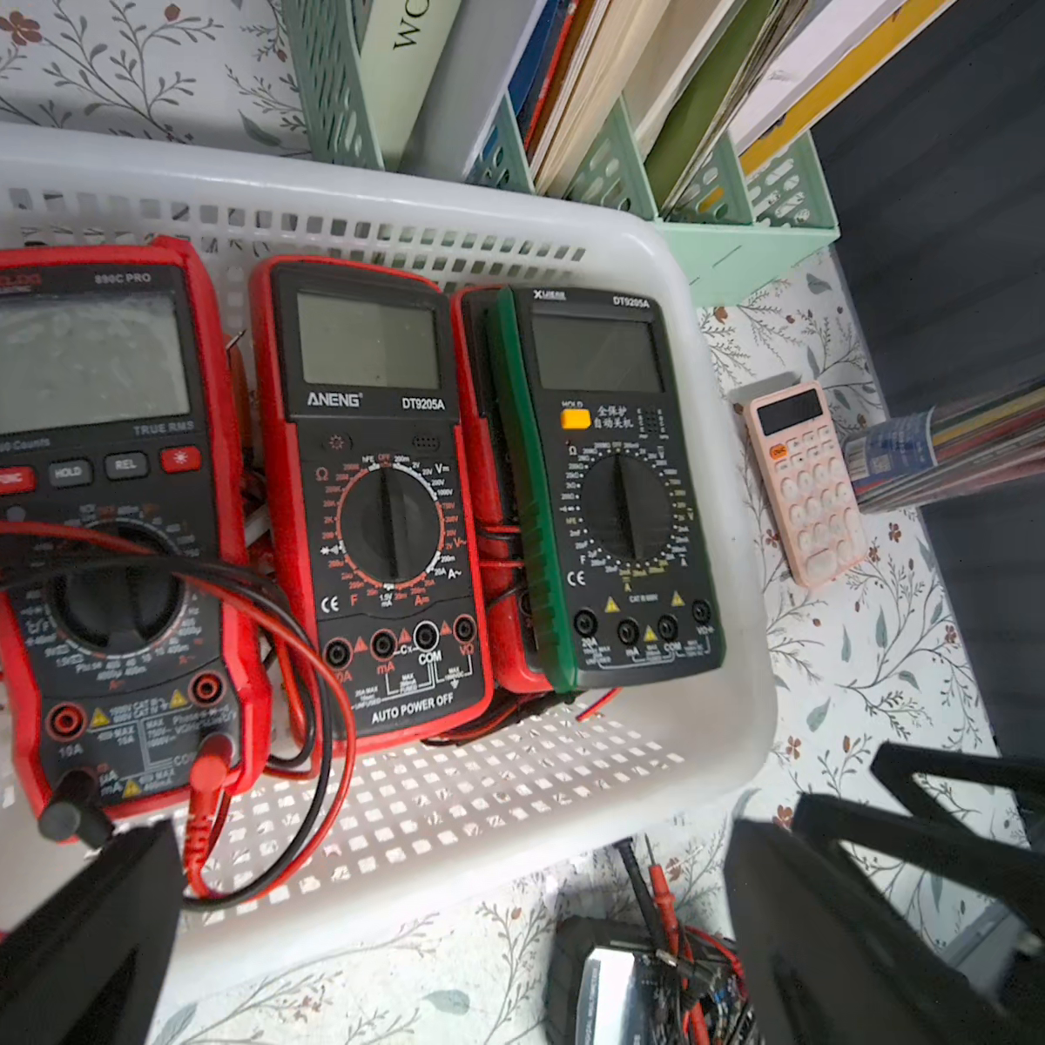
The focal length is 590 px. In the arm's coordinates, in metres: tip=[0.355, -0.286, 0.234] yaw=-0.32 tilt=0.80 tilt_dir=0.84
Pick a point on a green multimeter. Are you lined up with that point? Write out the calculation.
Green multimeter: pixel (614, 488)
Spot straight below the gripper: (311, 762)
Gap right in the image ~ 0.119 m
Gap up in the image ~ 0.101 m
Image right, in the arm's axes = (cos(yaw), sin(yaw)) = (cos(-0.32), sin(-0.32)) = (0.949, -0.315)
Image up, in the arm's axes = (-sin(yaw), cos(yaw)) = (0.315, 0.949)
Move = gap right * image right + gap up * image up = 0.119 * (0.949, -0.315) + 0.101 * (0.315, 0.949) = (0.145, 0.058) m
New position = tip + move = (0.355, -0.286) + (0.145, 0.058) = (0.500, -0.228) m
Length of the move = sqrt(0.145**2 + 0.058**2) = 0.156 m
Lined up (within 0.02 m)? 0.156 >= 0.02, so no
